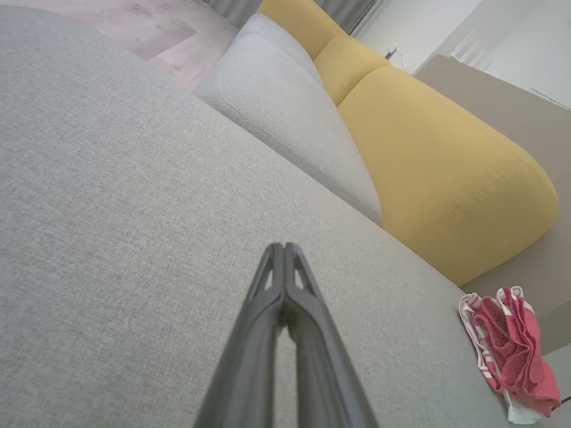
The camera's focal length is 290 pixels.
The depth of the spot at x=118, y=71 is 12.8 inches.
Of the spot at x=511, y=301 and the spot at x=417, y=386, the camera is closer to the spot at x=417, y=386.
Between the spot at x=366, y=20 and the spot at x=217, y=173, the one closer to the camera is the spot at x=217, y=173.
Looking through the camera, the spot at x=533, y=97 is about 41.1 inches away.
From the lens, the spot at x=94, y=74 is about 11.6 inches away.
The spot at x=533, y=97 and the spot at x=366, y=20 are 101.5 inches apart.
The segment joining the spot at x=118, y=71 and the spot at x=511, y=301 has a length of 23.5 inches.
Going straight from the spot at x=217, y=173 to the spot at x=417, y=386 covers 11.6 inches.
